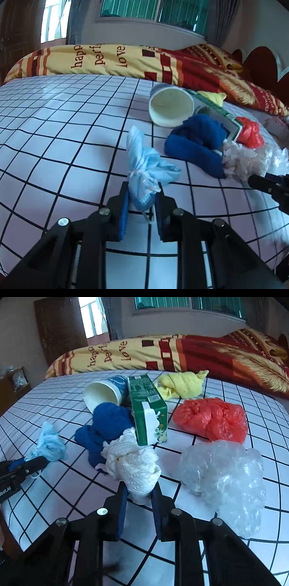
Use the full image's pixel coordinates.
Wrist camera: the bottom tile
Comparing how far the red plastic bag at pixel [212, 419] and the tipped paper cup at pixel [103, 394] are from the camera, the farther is the tipped paper cup.
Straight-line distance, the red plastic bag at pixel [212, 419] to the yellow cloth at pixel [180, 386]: 107 mm.
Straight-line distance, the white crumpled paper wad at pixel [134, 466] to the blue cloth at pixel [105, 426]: 71 mm.
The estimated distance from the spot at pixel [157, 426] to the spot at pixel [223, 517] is 121 mm.
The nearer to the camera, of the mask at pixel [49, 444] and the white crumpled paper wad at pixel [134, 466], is the white crumpled paper wad.
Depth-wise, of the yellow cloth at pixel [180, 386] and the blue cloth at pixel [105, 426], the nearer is the blue cloth.
